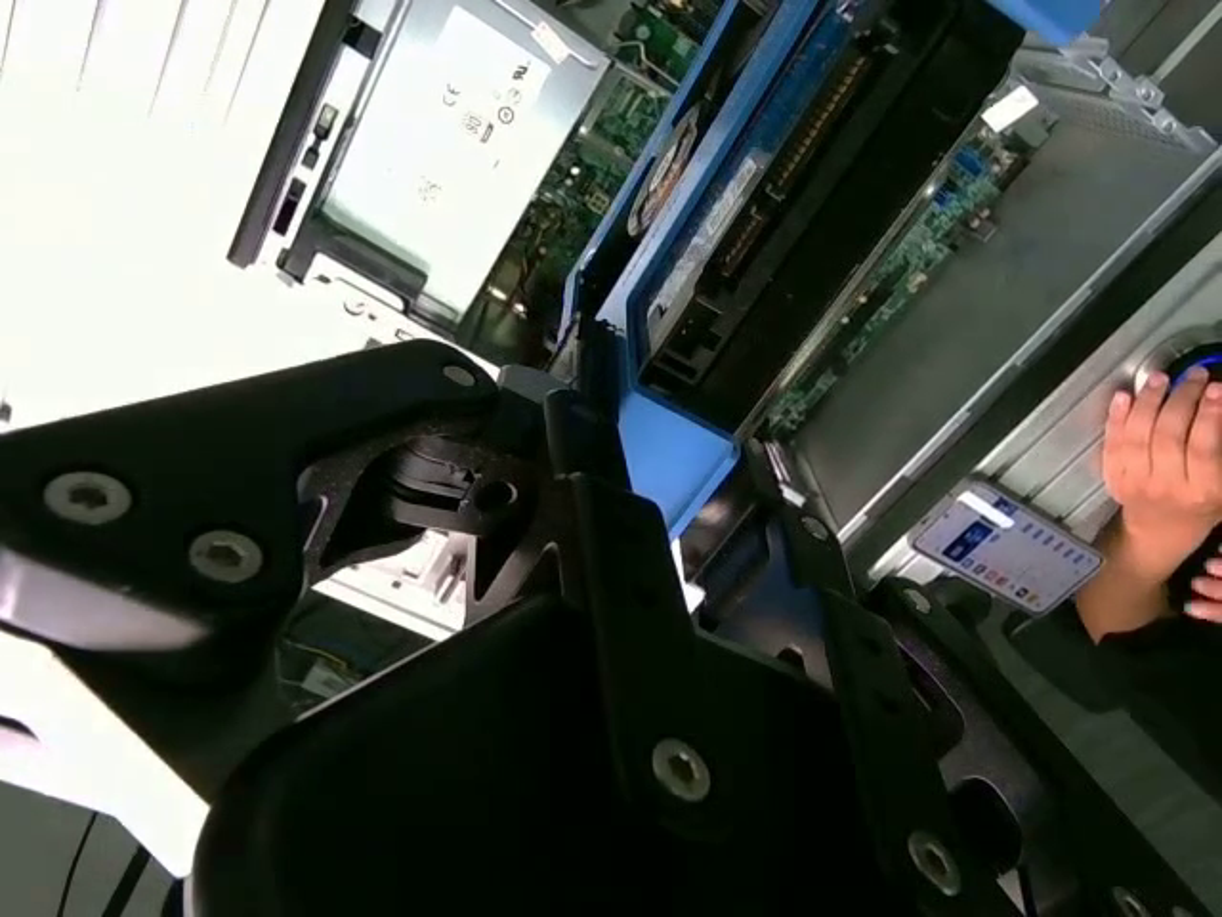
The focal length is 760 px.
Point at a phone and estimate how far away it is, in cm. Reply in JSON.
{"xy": [1003, 545], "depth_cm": 61.6}
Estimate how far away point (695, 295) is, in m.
0.133
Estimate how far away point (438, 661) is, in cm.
7.2
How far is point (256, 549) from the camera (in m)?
0.069
